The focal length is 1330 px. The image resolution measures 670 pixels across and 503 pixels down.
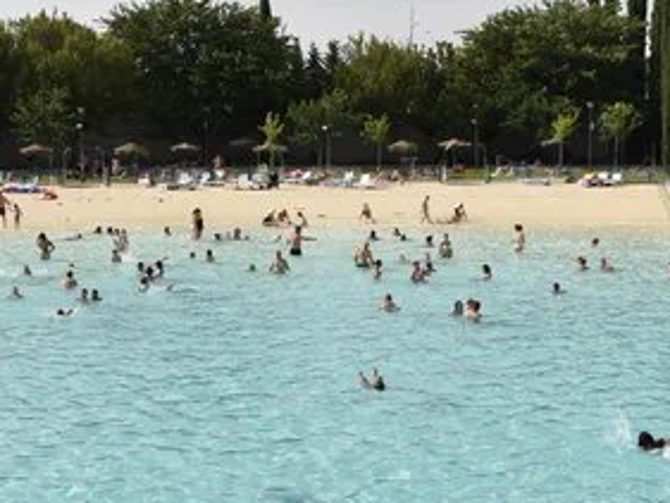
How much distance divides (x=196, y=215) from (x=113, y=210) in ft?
42.5

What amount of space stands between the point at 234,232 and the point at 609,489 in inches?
1279

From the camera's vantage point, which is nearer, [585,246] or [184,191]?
[585,246]

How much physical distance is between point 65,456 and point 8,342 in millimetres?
9678

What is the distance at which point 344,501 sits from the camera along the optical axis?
1643cm

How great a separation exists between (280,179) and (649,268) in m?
35.0

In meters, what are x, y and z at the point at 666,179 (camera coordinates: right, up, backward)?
(16.56, 3.62, -69.65)

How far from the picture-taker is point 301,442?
63.7ft

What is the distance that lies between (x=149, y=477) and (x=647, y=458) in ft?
22.1

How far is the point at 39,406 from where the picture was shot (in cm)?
2150

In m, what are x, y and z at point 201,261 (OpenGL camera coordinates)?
(-4.28, -0.31, -42.43)

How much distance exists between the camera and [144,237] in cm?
4956

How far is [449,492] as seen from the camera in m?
16.9

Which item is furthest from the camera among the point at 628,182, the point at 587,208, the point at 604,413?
the point at 628,182

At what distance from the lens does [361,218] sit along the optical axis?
5557 centimetres

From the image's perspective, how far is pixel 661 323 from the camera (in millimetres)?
30384

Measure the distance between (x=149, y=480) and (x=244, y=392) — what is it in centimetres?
574

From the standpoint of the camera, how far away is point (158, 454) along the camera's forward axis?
729 inches

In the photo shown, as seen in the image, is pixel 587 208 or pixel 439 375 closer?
pixel 439 375

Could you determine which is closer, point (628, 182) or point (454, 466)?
point (454, 466)

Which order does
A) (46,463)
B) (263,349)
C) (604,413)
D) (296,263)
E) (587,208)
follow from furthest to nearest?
1. (587,208)
2. (296,263)
3. (263,349)
4. (604,413)
5. (46,463)

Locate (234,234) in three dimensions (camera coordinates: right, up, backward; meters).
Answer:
(-3.66, 0.61, -48.48)

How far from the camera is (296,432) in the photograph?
19982mm
